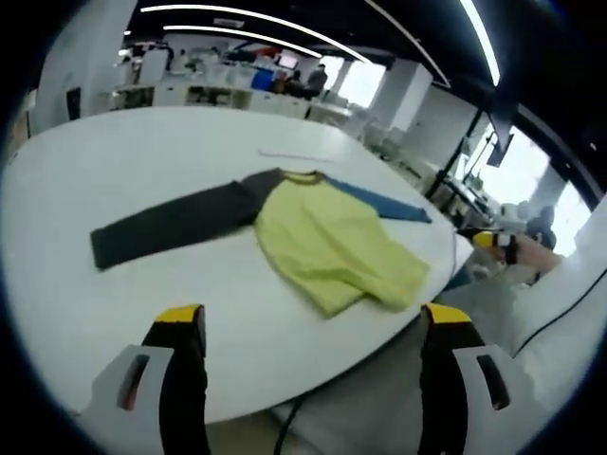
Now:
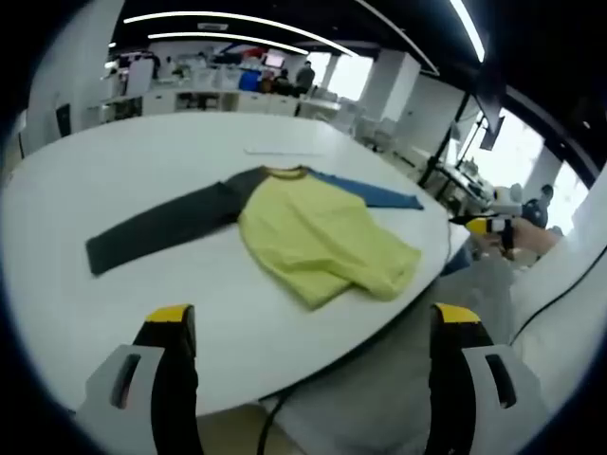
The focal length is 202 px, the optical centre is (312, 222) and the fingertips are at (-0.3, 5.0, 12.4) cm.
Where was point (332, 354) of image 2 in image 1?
[346, 361]
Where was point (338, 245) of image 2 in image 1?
[352, 254]
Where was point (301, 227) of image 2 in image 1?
[316, 234]
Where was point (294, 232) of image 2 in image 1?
[310, 239]
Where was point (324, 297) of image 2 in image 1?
[340, 306]
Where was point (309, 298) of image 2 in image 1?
[325, 306]
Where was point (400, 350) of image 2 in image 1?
[408, 358]
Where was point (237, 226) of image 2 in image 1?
[253, 229]
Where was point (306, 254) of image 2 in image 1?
[322, 262]
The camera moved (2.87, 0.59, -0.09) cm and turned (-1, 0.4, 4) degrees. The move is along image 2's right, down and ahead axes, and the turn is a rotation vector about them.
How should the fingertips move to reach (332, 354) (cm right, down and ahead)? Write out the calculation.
In image 1: (346, 361)
Lens distortion: too large to triangulate
Depth ≈ 21.5 cm
Right of the camera ≈ 2.6 cm
Down from the camera ≈ 16.8 cm
From the fingertips = (right, down, depth) - fingertips = (2.6, 16.8, 21.5) - (-0.3, 5.0, 12.4) = (2.9, 11.8, 9.1) cm
Between the fingers? no
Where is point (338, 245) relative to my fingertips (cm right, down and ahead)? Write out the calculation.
In image 1: (352, 254)
Lens distortion: too large to triangulate
Depth ≈ 36.4 cm
Right of the camera = (x - centre x) · depth / focal length = (338 - 312) · 36.4 / 202 = 4.7 cm
Down from the camera = (y - centre y) · depth / focal length = (245 - 222) · 36.4 / 202 = 4.1 cm
From the fingertips = (right, down, depth) - fingertips = (4.7, 4.1, 36.4) - (-0.3, 5.0, 12.4) = (5.0, -0.9, 24.0) cm
Between the fingers? no
